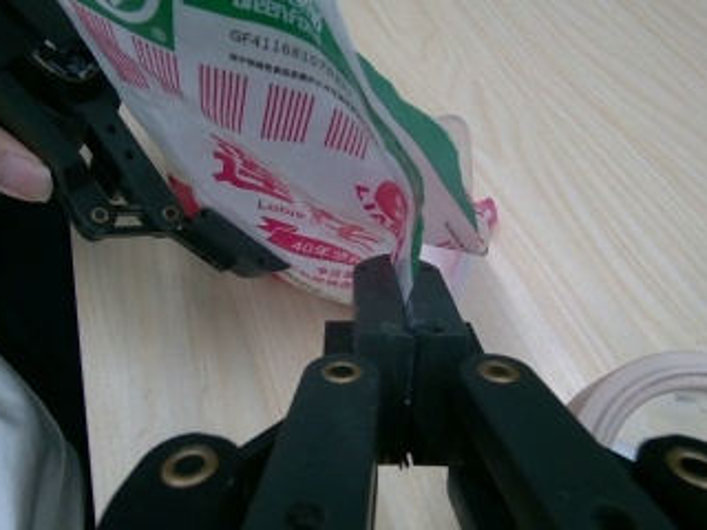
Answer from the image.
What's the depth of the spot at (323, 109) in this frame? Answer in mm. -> Around 99 mm
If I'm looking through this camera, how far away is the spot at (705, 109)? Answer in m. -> Around 0.300 m
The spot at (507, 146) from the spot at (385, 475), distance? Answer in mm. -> Around 194 mm
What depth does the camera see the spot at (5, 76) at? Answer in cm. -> Around 14.5 cm
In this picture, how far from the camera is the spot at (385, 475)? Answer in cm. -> Around 19.2 cm
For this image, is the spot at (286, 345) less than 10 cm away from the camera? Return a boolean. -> False
